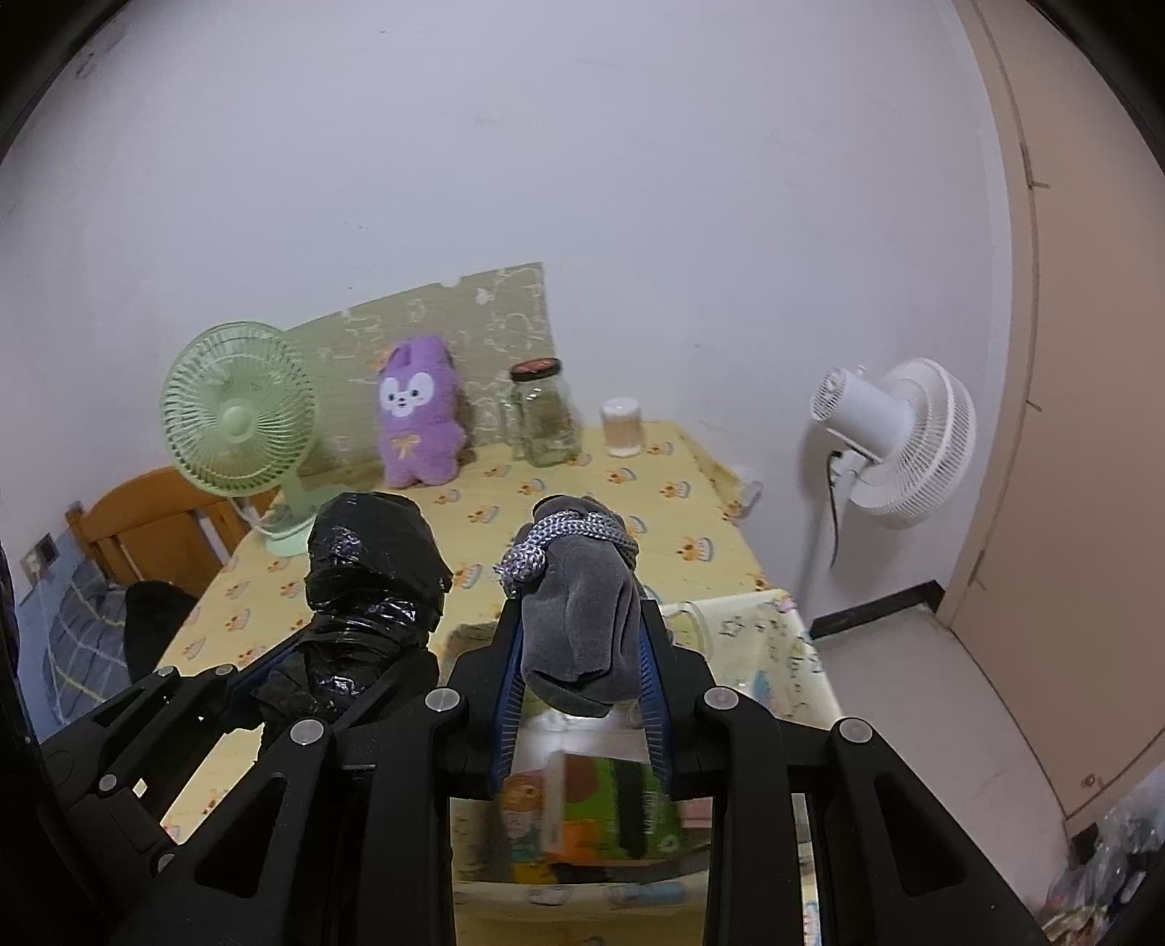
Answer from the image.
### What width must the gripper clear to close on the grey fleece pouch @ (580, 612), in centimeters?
about 2.7 centimeters

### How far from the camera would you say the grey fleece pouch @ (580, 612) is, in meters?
about 0.098 meters

